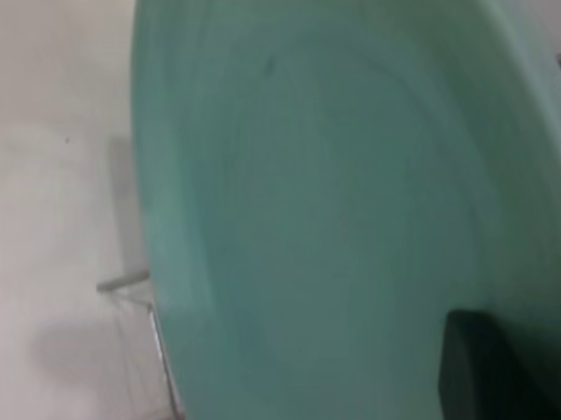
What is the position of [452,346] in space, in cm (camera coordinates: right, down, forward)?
(3.5, 2.8, 12.0)

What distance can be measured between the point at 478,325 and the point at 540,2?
0.50 meters

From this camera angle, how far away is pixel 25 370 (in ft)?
1.02

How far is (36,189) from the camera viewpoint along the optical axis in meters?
0.33

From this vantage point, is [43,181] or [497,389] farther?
[43,181]

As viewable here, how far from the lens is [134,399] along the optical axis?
331mm

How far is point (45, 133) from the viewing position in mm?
338

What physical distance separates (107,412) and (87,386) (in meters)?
0.02

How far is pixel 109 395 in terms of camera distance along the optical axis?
32.6 centimetres

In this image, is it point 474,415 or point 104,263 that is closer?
point 474,415

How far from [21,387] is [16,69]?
7.04 inches

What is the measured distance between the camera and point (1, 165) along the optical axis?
0.33 metres

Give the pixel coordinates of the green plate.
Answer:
(335,195)

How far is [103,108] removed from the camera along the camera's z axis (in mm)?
354

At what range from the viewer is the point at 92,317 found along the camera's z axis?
0.33m

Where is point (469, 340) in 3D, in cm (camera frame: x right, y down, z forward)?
(3.6, 2.5, 11.1)

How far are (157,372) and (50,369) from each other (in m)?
0.06

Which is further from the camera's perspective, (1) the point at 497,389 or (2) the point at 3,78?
(2) the point at 3,78
